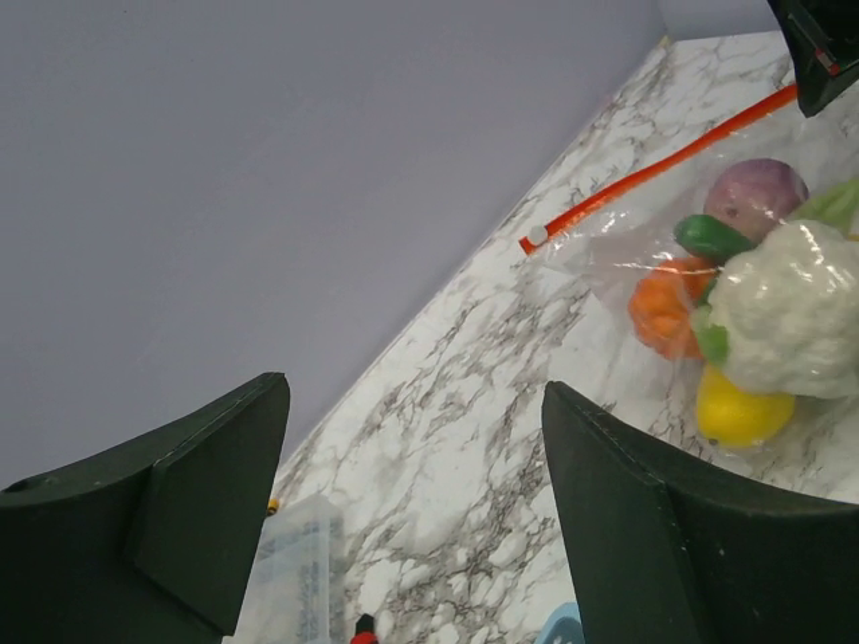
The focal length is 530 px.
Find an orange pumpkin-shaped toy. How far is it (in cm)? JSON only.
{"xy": [663, 301], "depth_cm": 39.6}
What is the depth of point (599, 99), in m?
0.806
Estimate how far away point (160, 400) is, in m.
0.608
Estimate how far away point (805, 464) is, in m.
0.377
